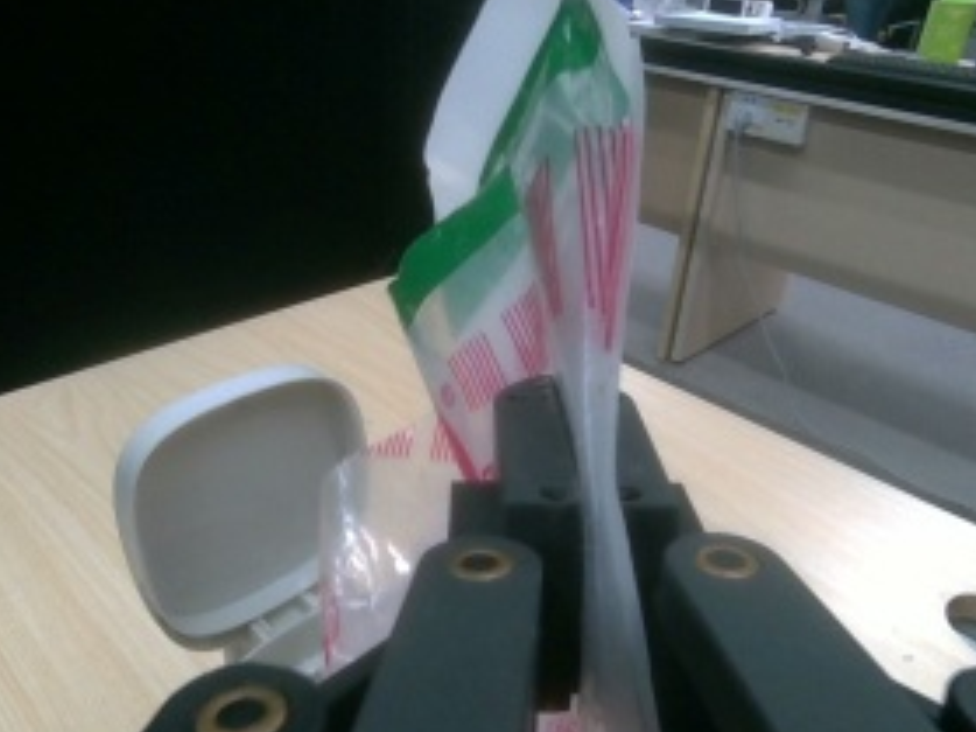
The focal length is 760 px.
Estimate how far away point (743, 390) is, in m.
1.889
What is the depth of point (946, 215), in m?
1.405
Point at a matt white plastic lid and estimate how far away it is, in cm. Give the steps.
Position in the image: (232, 457)
Edges: (128, 559), (363, 441)
Size in the image = √((363 − 128)² + (559 − 441)²) = 263 px
True size ≈ 7.6 cm
Distance = focal length × true size / size in the image = 760 × 7.6 / 263 = 22.0 cm
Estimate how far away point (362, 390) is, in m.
0.547
